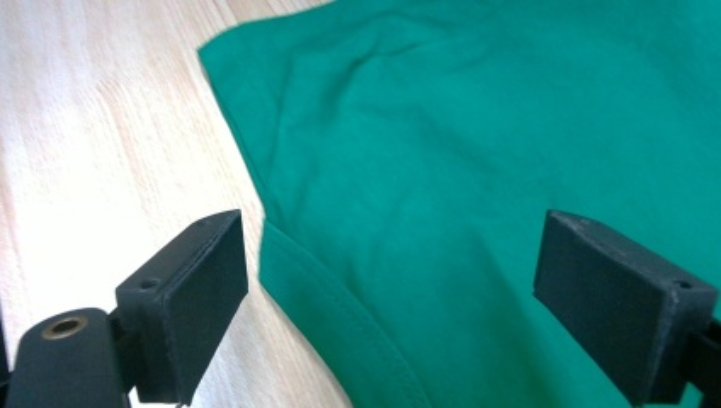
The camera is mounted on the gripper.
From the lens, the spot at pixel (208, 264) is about 7.4 centimetres away.
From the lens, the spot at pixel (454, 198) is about 13.7 centimetres away.
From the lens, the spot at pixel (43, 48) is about 16.8 centimetres away.
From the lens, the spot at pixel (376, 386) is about 11.3 centimetres away.
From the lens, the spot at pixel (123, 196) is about 14.1 centimetres away.
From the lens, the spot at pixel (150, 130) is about 15.1 centimetres away.
